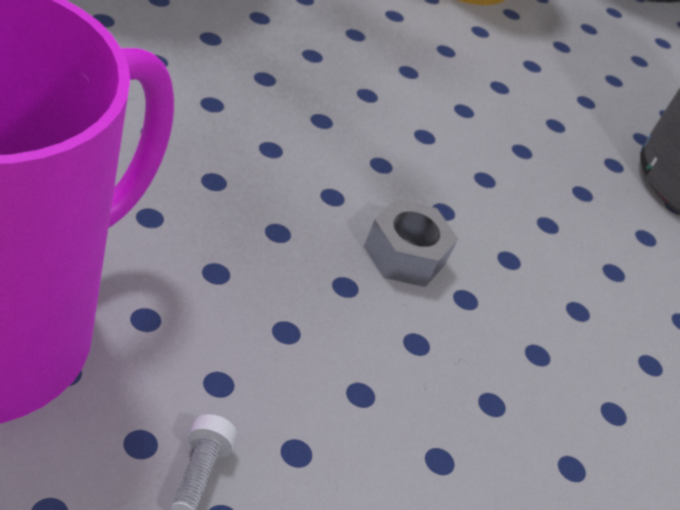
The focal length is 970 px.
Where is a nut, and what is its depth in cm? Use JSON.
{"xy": [416, 231], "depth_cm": 42.3}
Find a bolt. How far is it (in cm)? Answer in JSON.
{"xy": [207, 448], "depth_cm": 31.5}
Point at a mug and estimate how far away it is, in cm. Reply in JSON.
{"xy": [64, 184], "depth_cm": 25.2}
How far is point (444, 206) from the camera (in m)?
0.451
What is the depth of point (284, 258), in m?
0.399
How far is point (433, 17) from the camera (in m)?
0.566
